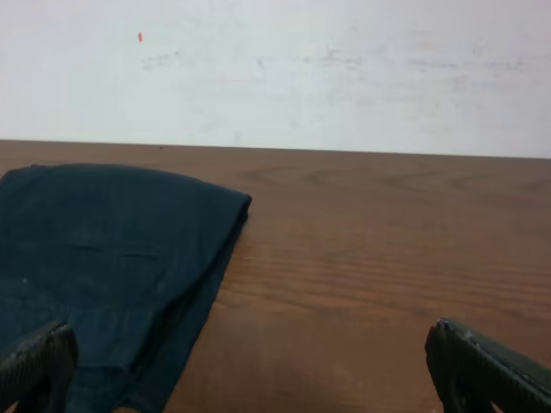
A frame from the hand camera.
The navy garment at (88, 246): how far in front of the fingers, along the direction the hand points?
[1] 8.4 cm
[2] 19.9 cm
[3] 12.9 cm
=> [2]
Left or right: which way must the jaws travel to line up with the navy garment?
[1] right
[2] left
=> [2]
